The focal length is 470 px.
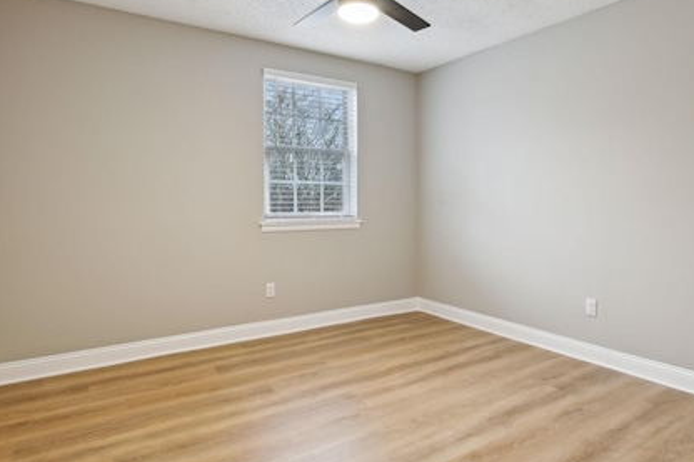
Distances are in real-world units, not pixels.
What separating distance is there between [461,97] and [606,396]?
114 inches

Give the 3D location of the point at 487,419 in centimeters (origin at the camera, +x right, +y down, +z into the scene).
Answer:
(77, 101, 251)

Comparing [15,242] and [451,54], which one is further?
[451,54]

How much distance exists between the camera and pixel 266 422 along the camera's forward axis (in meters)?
2.60

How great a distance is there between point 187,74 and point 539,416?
137 inches

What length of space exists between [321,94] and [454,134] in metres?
1.36

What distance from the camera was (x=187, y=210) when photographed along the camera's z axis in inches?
153

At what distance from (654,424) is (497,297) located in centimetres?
182

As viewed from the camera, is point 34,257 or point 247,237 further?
point 247,237

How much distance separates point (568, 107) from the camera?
3.43m

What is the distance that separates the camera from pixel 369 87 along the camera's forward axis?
4695 mm

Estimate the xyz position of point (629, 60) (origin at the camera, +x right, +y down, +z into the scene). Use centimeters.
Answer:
(195, -117, 300)

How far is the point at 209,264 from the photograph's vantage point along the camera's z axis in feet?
13.1

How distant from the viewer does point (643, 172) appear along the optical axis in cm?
297

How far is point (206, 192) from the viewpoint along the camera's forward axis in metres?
3.95

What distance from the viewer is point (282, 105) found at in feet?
14.2

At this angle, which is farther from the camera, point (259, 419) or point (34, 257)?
point (34, 257)

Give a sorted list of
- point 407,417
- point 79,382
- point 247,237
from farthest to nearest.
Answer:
point 247,237 → point 79,382 → point 407,417

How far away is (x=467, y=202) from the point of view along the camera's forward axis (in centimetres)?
443

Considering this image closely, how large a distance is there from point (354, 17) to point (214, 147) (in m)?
1.89

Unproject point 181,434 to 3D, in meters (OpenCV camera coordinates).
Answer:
(-0.82, 1.02, 2.52)

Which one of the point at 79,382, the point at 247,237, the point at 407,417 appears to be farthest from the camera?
the point at 247,237

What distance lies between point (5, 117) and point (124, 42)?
925 millimetres
